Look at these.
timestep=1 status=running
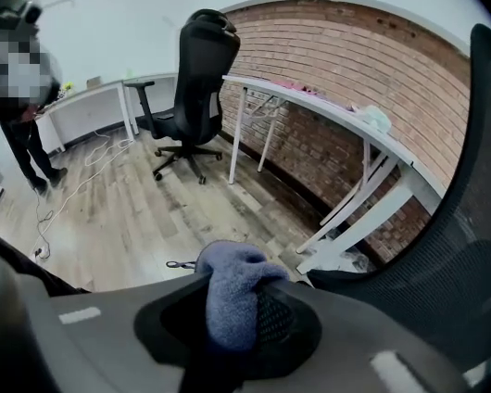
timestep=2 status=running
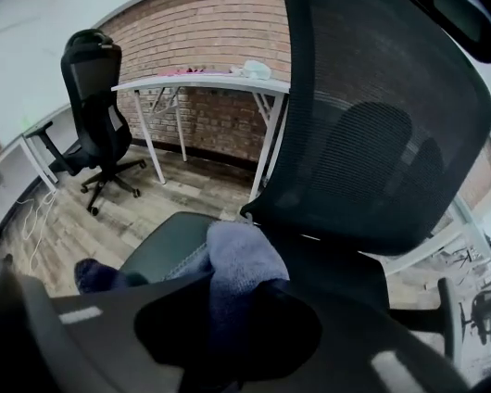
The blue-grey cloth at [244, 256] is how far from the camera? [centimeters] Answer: 9.1 cm.
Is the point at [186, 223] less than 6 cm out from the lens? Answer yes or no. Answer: No.
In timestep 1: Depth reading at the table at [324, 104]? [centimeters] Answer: 35.4 cm.
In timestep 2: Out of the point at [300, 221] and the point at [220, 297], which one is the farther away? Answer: The point at [300, 221].
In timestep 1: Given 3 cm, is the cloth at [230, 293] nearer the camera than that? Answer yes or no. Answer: No.
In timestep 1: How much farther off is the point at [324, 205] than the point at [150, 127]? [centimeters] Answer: 34.3 cm.
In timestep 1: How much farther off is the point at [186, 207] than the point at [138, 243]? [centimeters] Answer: 24.0 cm.
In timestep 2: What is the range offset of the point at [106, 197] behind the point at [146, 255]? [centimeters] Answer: 71.9 cm.
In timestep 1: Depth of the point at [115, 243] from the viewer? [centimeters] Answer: 60.5 cm.
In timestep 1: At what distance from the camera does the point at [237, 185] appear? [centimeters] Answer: 113.4 cm.
